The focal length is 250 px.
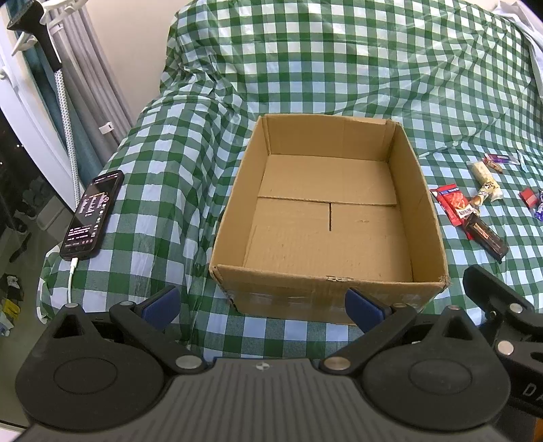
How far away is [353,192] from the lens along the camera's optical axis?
44.6 cm

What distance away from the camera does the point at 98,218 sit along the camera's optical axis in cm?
29.2

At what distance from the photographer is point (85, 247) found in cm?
26.5

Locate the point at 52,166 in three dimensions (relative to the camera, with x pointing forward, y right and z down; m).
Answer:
(0.731, -0.854, -0.244)

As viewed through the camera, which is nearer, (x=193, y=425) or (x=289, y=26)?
(x=193, y=425)

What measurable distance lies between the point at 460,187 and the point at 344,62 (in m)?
0.424

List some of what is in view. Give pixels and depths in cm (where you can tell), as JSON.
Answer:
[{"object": "open brown cardboard box", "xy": [325, 217], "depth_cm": 42.3}, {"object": "white cable", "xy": [71, 277]}]

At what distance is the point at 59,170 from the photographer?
0.762 metres

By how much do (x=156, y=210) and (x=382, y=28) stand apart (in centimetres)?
69.2

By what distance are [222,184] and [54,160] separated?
79.4 cm

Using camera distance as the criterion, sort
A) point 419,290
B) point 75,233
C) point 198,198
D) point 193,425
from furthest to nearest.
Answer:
point 198,198
point 75,233
point 419,290
point 193,425

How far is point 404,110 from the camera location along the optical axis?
53.0 cm

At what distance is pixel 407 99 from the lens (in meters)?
0.507

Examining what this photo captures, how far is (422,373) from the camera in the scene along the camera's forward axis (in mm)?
47

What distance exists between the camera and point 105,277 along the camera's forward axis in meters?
0.262

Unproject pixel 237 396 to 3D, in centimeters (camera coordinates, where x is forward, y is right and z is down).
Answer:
(4.7, -0.6, 3.8)

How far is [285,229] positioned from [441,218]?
31.6 centimetres
